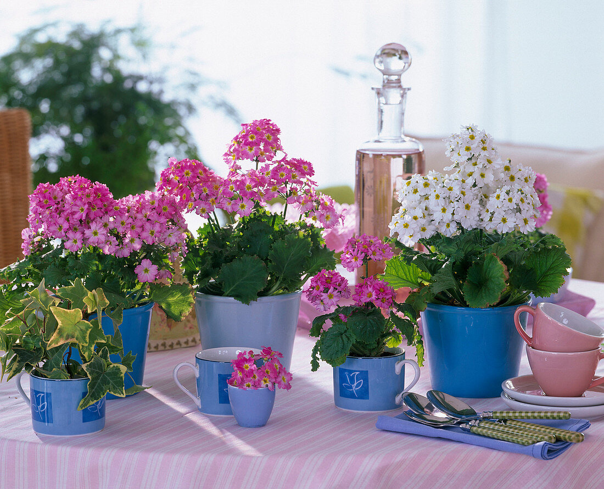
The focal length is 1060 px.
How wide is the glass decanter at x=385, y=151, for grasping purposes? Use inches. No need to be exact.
4 inches.

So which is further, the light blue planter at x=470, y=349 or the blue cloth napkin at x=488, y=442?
The light blue planter.

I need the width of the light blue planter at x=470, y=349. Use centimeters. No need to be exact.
12 centimeters.

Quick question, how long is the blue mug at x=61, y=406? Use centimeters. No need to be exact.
10 centimeters.

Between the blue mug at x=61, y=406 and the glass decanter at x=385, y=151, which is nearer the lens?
The blue mug.

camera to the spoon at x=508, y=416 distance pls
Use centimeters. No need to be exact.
110 centimeters.

